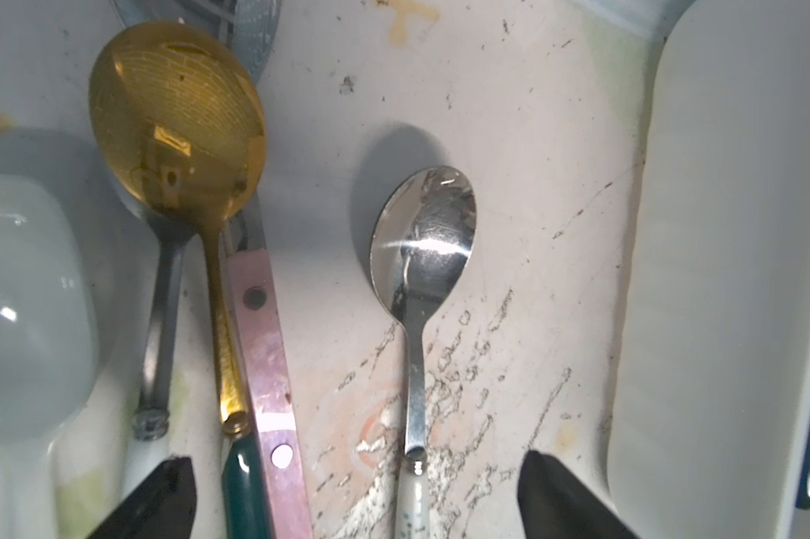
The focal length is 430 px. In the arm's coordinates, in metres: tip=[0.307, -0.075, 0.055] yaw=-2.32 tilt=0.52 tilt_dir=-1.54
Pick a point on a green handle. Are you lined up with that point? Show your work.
Green handle: pixel (249, 523)
Going straight down, the gripper lands at: (305, 369)
Gap right in the image ≈ -0.021 m
Gap up in the image ≈ -0.032 m
Image right, in the arm's axes = (cos(yaw), sin(yaw)) = (cos(-2.32), sin(-2.32)) = (-0.681, -0.732)
Image up, in the arm's axes = (-sin(yaw), cos(yaw)) = (0.732, -0.681)
Move = gap right × image right + gap up × image up = -0.021 × (-0.681, -0.732) + (-0.032) × (0.732, -0.681) = (-0.009, 0.037) m
New position = tip + move = (0.307, -0.075) + (-0.009, 0.037) = (0.298, -0.038) m
Length of the move = √((-0.009)² + 0.037²) = 0.038 m
Lined up (within 0.02 m)? 0.038 ≥ 0.02, so no
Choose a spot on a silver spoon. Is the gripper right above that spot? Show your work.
Silver spoon: pixel (428, 220)
Going straight down, the gripper lands at: (305, 369)
Gap right in the image ≈ 0.029 m
Gap up in the image ≈ 0.045 m
Image right, in the arm's axes = (cos(yaw), sin(yaw)) = (cos(-2.32), sin(-2.32)) = (-0.681, -0.732)
Image up, in the arm's axes = (-sin(yaw), cos(yaw)) = (0.732, -0.681)
Move = gap right × image right + gap up × image up = 0.029 × (-0.681, -0.732) + 0.045 × (0.732, -0.681) = (0.013, -0.052) m
New position = tip + move = (0.307, -0.075) + (0.013, -0.052) = (0.320, -0.127) m
Length of the move = √(0.013² + (-0.052)²) = 0.054 m
Lined up (within 0.02 m)? 0.054 ≥ 0.02, so no
